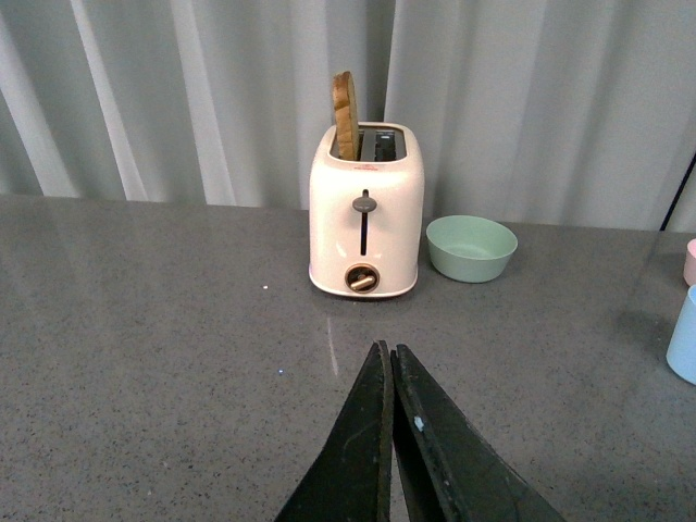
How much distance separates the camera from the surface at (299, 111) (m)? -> 0.654 m.
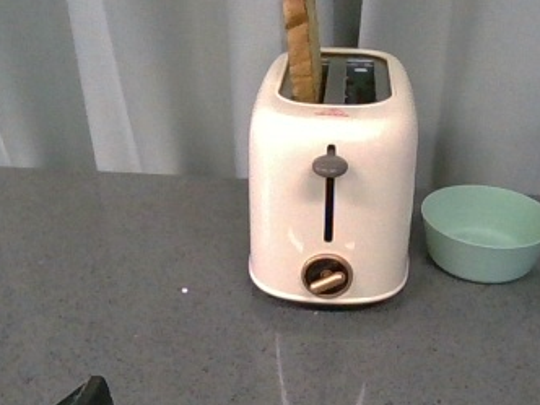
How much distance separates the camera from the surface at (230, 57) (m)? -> 0.706 m.
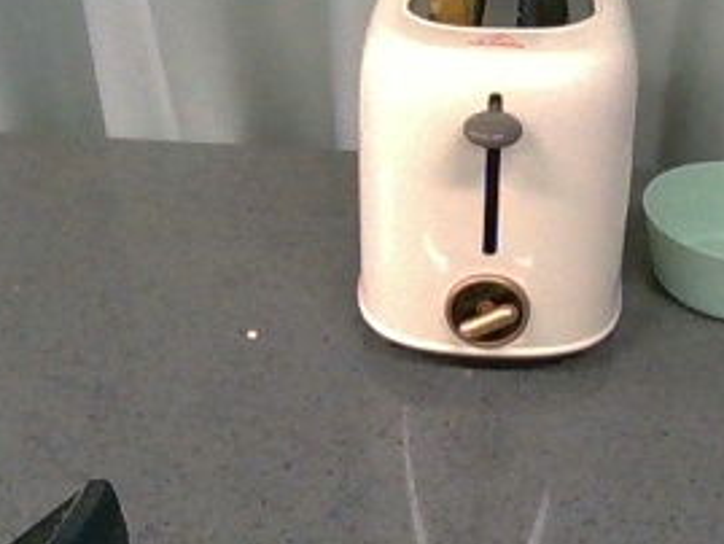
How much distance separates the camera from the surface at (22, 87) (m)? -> 0.807 m.
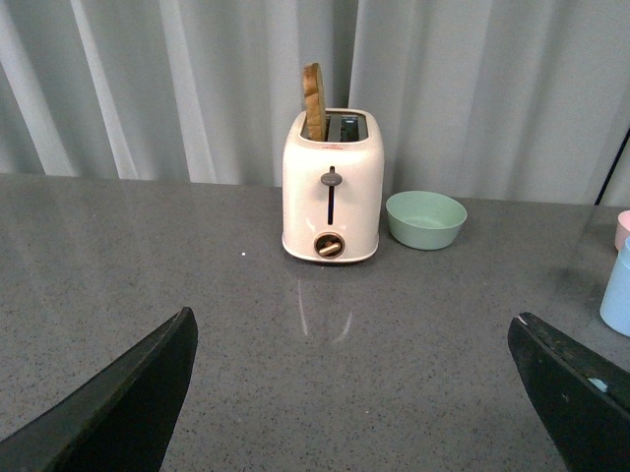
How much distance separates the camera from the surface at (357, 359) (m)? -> 0.406 m.
